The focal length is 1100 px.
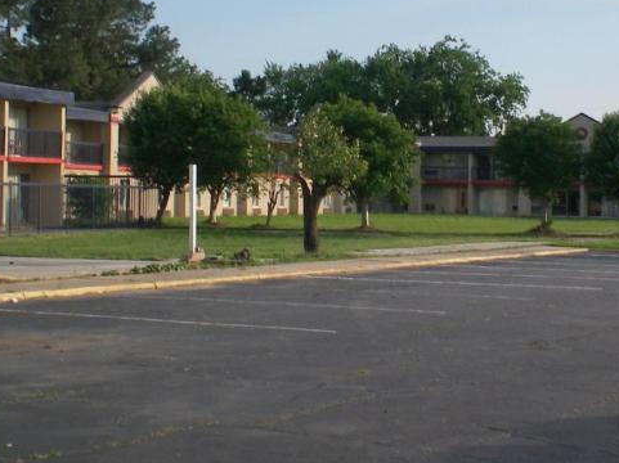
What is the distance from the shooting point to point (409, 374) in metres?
11.3

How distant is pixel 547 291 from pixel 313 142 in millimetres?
13253

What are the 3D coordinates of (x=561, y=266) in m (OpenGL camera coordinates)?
(6.88, -0.97, -29.82)

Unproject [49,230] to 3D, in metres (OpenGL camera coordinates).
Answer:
(-10.89, 0.05, -47.24)

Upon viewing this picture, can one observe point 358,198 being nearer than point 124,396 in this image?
No

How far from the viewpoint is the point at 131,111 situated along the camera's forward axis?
56.0 metres

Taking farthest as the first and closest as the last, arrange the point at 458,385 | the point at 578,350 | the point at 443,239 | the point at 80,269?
the point at 443,239
the point at 80,269
the point at 578,350
the point at 458,385

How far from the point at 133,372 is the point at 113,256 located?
762 inches

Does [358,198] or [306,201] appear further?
[358,198]

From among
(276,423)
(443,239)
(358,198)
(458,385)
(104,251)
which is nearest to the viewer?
(276,423)

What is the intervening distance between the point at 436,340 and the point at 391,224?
50.7 meters

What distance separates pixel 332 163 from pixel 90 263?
27.5ft

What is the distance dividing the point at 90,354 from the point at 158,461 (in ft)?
16.8

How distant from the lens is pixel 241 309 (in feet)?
57.9

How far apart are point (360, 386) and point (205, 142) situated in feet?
141

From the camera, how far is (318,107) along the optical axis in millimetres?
44898

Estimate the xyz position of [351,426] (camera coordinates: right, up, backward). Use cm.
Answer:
(34, -155, -887)

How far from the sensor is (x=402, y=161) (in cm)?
5558

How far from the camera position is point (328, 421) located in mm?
9065

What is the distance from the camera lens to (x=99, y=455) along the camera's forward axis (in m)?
7.93

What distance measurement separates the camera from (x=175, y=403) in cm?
987

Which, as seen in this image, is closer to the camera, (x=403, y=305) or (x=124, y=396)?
(x=124, y=396)

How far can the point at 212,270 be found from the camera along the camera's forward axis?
79.4 ft
